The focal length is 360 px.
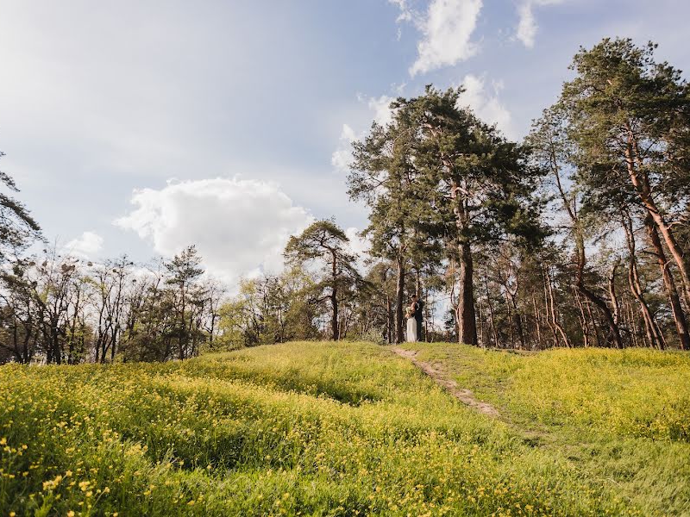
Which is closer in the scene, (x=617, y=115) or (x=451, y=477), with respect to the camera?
(x=451, y=477)

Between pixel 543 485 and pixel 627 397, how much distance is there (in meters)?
6.43

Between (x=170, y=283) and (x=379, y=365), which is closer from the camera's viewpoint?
(x=379, y=365)

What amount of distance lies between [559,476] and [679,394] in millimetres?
6621

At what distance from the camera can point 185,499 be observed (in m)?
3.54

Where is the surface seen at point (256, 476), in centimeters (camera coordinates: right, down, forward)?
(-105, 262, 437)

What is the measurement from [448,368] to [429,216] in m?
9.15

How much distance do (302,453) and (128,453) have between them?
2406mm

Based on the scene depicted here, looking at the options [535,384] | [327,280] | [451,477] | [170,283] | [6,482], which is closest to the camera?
[6,482]

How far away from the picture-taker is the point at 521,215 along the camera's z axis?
1774 cm

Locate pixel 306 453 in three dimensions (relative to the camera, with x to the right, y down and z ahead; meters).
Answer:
(-0.55, 2.85, 5.29)

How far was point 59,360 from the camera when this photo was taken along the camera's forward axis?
121 ft

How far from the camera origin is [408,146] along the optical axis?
81.9 feet

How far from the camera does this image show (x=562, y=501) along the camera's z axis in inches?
193

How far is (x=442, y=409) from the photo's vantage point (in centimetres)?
936

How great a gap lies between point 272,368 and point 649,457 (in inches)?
438

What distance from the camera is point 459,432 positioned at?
7579 millimetres

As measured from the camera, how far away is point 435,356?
53.9 ft

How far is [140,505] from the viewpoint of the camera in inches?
131

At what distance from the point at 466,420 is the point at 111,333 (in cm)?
4433

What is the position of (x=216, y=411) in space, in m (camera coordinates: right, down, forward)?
(-2.30, 2.75, 6.58)

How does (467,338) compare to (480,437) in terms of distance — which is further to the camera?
(467,338)

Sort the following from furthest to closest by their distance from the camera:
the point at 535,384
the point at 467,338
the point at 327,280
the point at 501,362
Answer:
1. the point at 327,280
2. the point at 467,338
3. the point at 501,362
4. the point at 535,384
